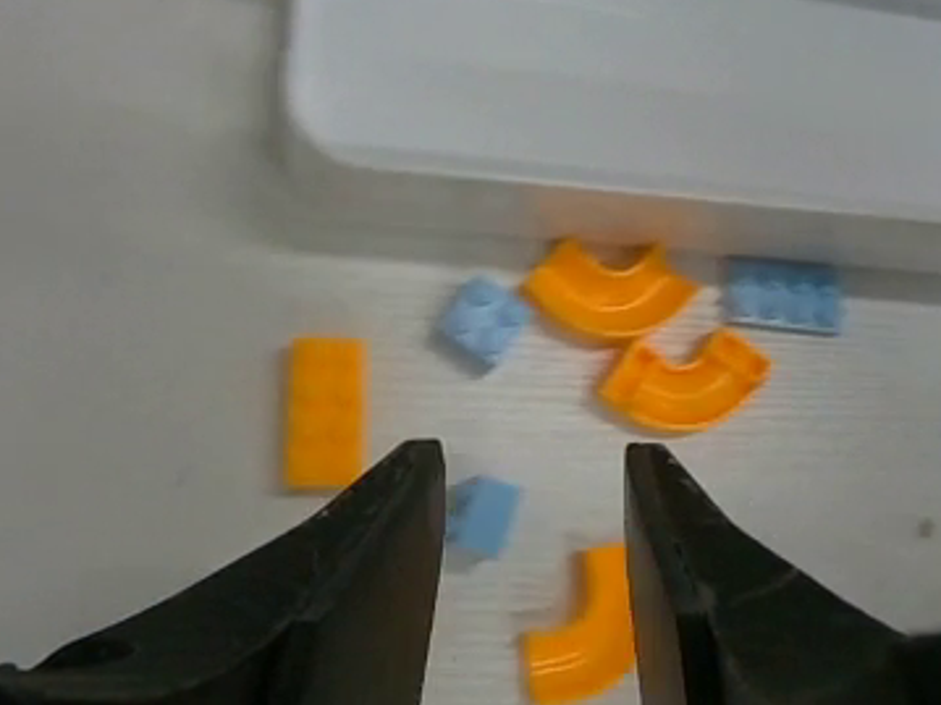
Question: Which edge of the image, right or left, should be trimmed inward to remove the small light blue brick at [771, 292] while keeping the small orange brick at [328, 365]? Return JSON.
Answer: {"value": "right"}

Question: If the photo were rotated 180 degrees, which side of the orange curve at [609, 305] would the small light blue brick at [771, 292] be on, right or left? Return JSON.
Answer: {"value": "left"}

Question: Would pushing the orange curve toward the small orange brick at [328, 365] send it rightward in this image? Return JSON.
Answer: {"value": "no"}

